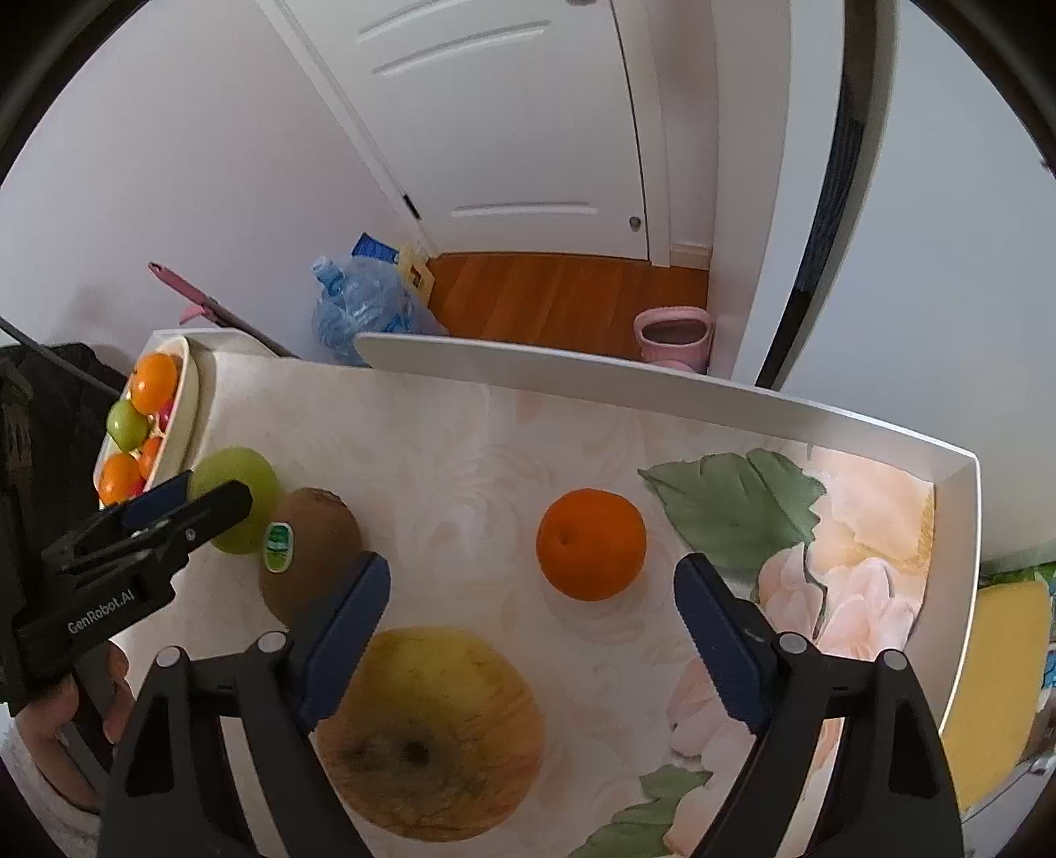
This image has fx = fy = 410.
the small orange mandarin at (591, 545) how wide
Answer in m. Number only.

0.035

Give the depth of the small orange mandarin at (591, 545) relative to the camera. Answer in m. Number only.

0.116

Give the depth of the yellow mottled apple at (429, 733) relative to the camera. Answer in m. Number only.

0.081

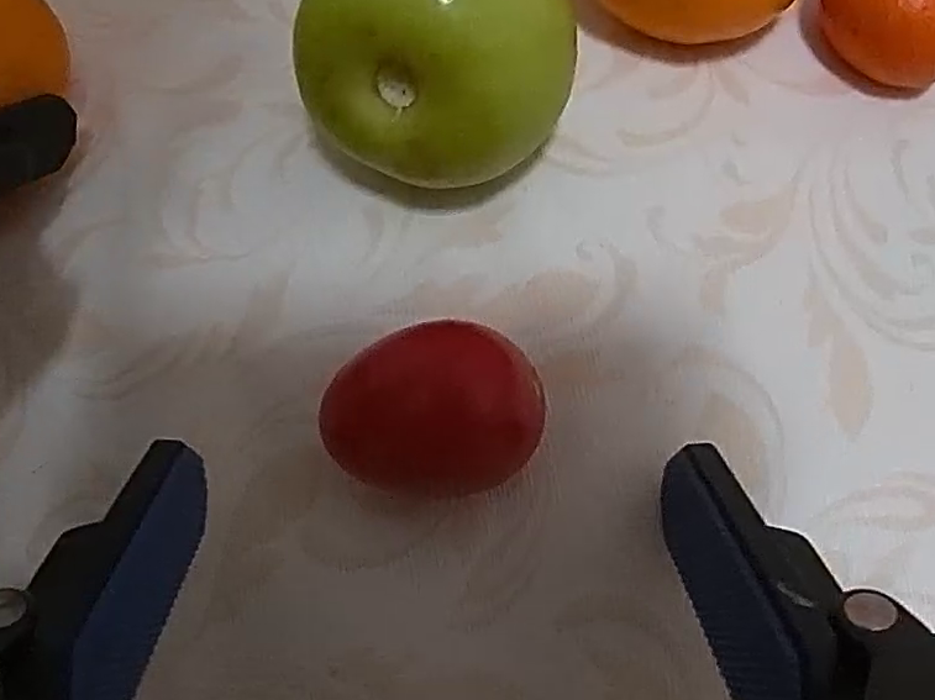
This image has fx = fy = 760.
the red tomato at (435, 406) how wide
Answer in m. Number only.

0.034

Give the depth of the small mandarin at (894, 8) relative to the camera. Answer in m. Number only.

0.133

Give the depth of the red tomato at (435, 406) relative to the camera. Answer in m. Number only.

0.107

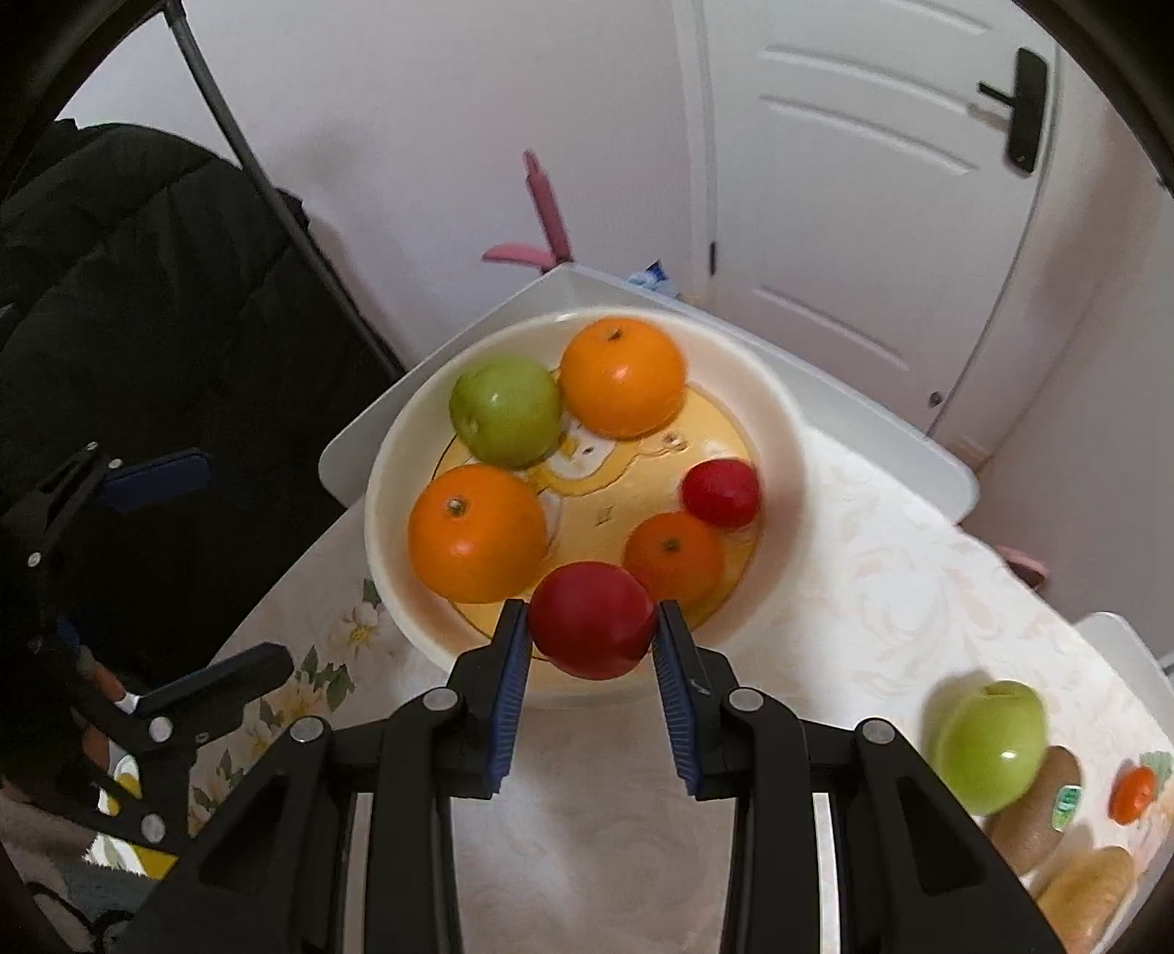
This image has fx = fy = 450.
the small red fruit at (591, 621) how wide
Answer in m. Number only.

0.033

Give the depth of the small red fruit at (591, 621) relative to the camera. Answer in m. Number only.

0.108

